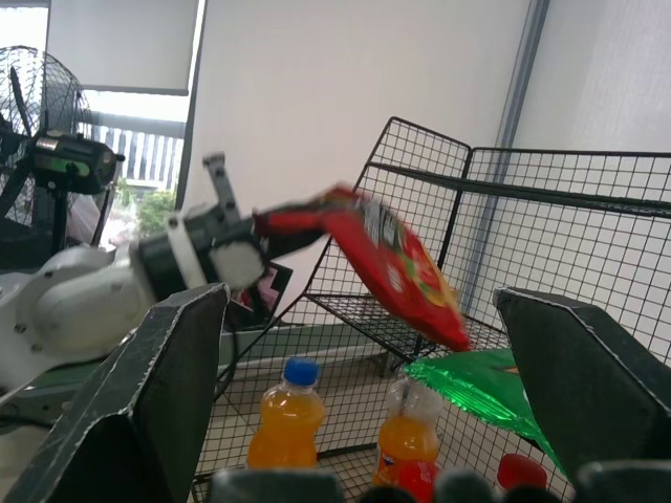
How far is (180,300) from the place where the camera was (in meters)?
0.083

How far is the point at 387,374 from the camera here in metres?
0.698

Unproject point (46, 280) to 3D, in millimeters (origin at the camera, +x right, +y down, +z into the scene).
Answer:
(-169, 18, 246)

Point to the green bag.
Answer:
(476, 383)

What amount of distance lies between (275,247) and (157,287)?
0.244 ft

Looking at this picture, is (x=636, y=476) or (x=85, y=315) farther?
(x=85, y=315)

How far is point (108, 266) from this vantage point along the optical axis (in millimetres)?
255

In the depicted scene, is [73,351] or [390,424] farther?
[390,424]

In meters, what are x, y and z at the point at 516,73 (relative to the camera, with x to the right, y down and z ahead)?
(0.366, -0.347, 0.806)

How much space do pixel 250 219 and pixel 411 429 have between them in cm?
25.9

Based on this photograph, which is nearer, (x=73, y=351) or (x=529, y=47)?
(x=73, y=351)

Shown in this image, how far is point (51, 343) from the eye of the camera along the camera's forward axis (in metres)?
0.244

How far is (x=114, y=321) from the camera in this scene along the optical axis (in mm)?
247

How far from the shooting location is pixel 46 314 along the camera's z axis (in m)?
0.240

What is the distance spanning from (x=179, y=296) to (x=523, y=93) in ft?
3.021

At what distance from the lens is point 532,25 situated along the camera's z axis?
2.652 ft

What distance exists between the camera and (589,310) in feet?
0.247
